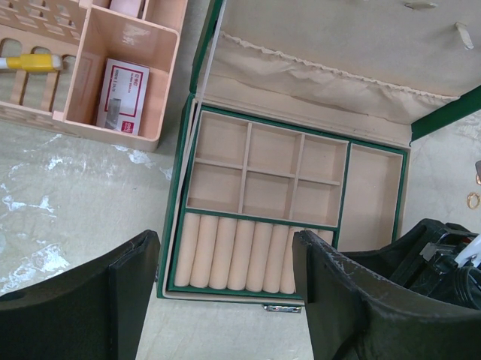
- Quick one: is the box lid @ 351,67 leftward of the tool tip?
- no
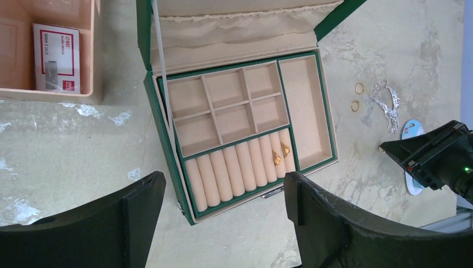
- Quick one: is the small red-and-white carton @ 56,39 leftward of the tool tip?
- yes
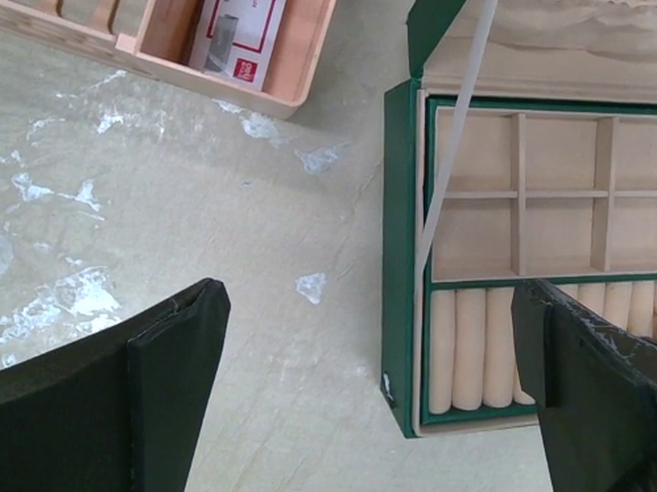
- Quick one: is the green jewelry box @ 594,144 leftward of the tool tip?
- no
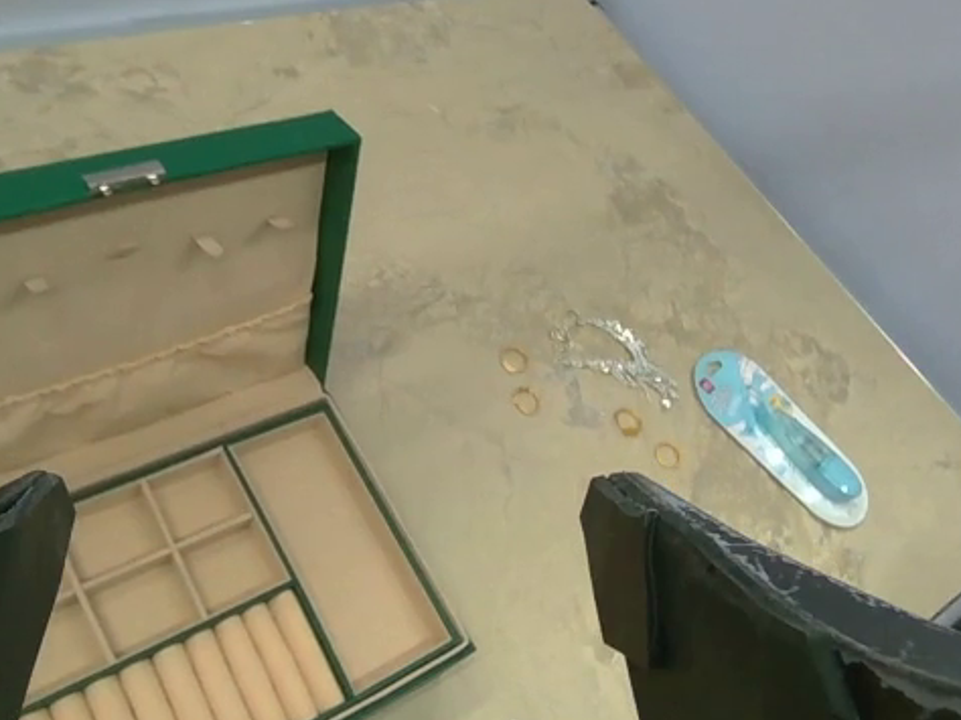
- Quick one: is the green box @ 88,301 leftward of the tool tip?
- yes
